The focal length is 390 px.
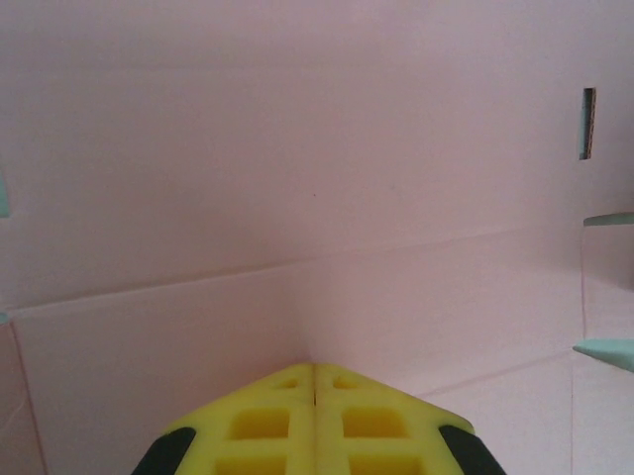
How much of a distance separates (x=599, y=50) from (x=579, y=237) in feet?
0.180

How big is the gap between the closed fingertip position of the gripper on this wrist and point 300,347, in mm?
9

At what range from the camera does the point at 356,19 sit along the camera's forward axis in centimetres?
8.9

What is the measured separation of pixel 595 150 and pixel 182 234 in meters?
0.122

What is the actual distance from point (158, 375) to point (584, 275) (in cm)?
12.7

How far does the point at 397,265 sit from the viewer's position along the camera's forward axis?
0.100 metres

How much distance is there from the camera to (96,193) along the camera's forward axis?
0.253 feet

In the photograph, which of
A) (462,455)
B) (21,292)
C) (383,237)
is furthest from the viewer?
(383,237)

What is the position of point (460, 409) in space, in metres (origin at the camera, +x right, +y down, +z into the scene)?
(0.043, 0.050, 0.112)

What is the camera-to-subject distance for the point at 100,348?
81mm

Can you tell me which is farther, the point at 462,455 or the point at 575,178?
the point at 575,178

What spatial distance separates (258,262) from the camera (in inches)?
3.51

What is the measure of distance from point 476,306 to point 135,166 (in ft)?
0.311

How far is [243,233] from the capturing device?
8.7 cm

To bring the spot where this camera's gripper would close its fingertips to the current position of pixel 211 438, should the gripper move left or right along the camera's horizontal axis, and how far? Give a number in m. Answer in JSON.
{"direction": "left", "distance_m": 0.016}

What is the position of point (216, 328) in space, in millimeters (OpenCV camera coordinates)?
(-21, 20, 88)

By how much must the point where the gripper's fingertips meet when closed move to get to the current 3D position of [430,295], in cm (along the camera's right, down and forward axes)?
(3.1, -2.0, 1.2)

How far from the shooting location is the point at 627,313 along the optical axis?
13.0 cm

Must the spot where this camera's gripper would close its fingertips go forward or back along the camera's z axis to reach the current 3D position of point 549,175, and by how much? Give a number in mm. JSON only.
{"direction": "forward", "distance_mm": 20}

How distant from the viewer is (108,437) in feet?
0.273

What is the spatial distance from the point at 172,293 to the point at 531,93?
10.8 cm

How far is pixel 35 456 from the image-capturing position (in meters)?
0.079

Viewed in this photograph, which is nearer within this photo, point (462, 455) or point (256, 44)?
point (462, 455)

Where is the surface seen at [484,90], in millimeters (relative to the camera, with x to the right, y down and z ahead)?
(46, -39, 102)

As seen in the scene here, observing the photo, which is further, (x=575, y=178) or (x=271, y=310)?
(x=575, y=178)

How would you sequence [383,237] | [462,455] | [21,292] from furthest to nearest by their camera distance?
[383,237] → [21,292] → [462,455]

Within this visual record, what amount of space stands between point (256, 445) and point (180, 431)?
0.013m
